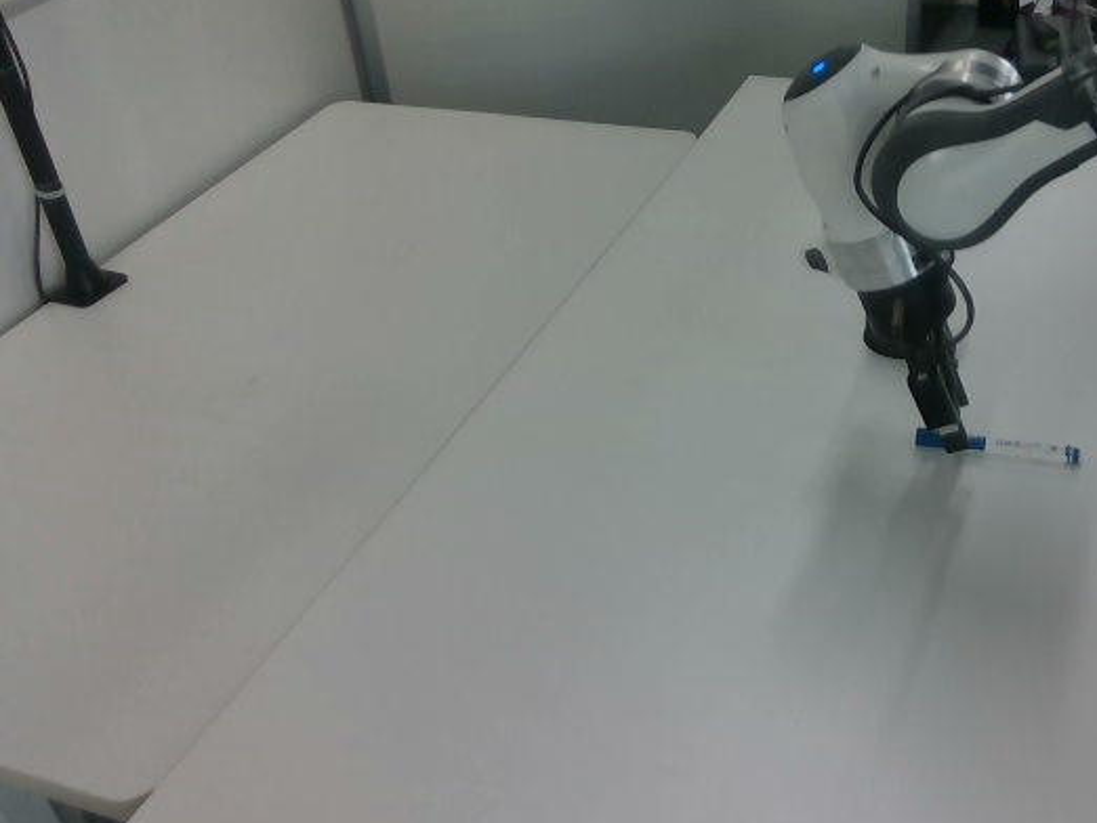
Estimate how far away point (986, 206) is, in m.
0.879
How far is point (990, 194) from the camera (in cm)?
87.4
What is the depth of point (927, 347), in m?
1.064
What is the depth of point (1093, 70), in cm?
82.7
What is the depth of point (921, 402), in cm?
106.2
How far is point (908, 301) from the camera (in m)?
1.044
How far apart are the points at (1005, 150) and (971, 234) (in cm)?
6.5
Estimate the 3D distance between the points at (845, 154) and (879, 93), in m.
0.051
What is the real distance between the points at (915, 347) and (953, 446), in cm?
10.2
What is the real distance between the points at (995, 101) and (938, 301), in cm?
19.1
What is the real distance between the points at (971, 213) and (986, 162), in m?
0.036
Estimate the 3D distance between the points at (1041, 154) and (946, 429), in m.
0.307
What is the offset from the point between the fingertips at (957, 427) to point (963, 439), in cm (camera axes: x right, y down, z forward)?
-0.3, 1.1, -3.8
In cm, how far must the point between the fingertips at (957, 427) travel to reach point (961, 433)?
4.2
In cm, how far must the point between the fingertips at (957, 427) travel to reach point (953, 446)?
4.4
